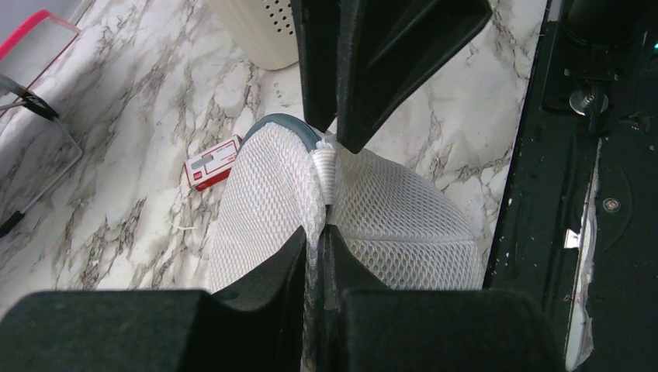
(1) Guess how far point [319, 85] is from the lens.
(A) 10 cm (B) 16 cm
Solution: (B) 16 cm
(2) between point [161, 139] and point [312, 136] which is further from camera
(A) point [312, 136] (B) point [161, 139]
Solution: (B) point [161, 139]
(3) Can you tell if point [431, 270] is closer to the camera than point [133, 208]?
(A) Yes (B) No
Solution: (A) Yes
(4) What is the depth value of point [614, 105]?
(A) 55 cm (B) 30 cm
Solution: (B) 30 cm
(5) What is the direct line distance between point [161, 139] and point [361, 227]?
(A) 11 cm (B) 20 cm (C) 6 cm (D) 37 cm
Solution: (D) 37 cm
(6) Compute the depth of point [361, 227] in camera coordinates.
(A) 15 cm (B) 26 cm
Solution: (A) 15 cm
